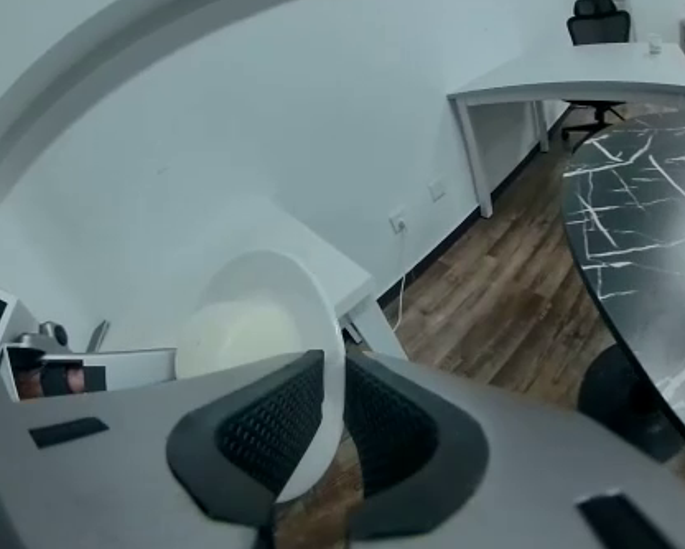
The nearer to the camera, of the spot at pixel (340, 262) and the spot at pixel (475, 340), is the spot at pixel (340, 262).
The nearer to the camera, of the spot at pixel (122, 149) and the spot at pixel (308, 258), is the spot at pixel (308, 258).
The nearer to the camera, of the spot at pixel (559, 254) and the spot at pixel (134, 119), is the spot at pixel (134, 119).
Along the camera's viewing axis, the spot at pixel (435, 131) is 96.2 cm out.
